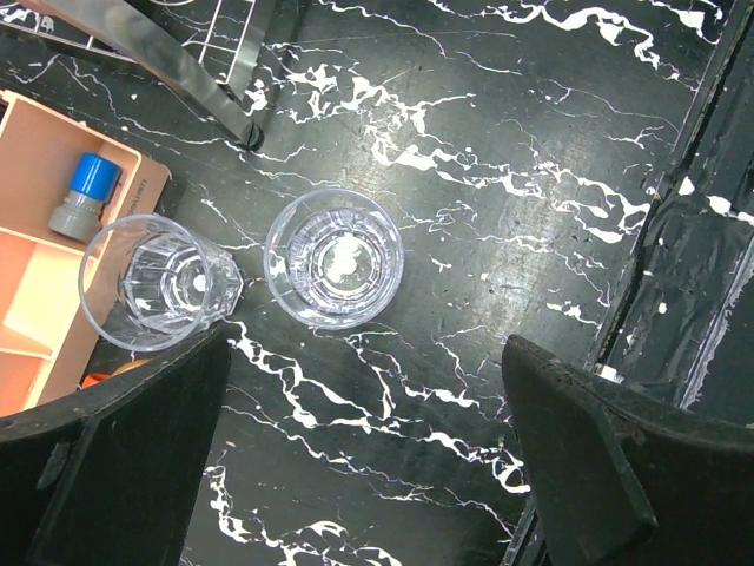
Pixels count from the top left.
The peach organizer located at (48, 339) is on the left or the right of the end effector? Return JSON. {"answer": "left"}
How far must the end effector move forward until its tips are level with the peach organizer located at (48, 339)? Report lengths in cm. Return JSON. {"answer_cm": 11.0}
